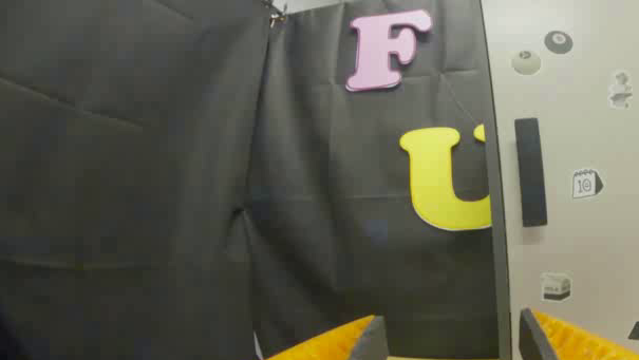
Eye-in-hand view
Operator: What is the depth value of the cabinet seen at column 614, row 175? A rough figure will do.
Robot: 11 in
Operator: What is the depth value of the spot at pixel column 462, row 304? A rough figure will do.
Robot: 28 in
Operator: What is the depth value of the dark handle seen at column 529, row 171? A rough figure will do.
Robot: 13 in
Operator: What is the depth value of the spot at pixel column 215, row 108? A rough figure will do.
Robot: 39 in
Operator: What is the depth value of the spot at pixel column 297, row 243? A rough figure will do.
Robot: 37 in
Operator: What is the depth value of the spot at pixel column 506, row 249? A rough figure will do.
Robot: 14 in
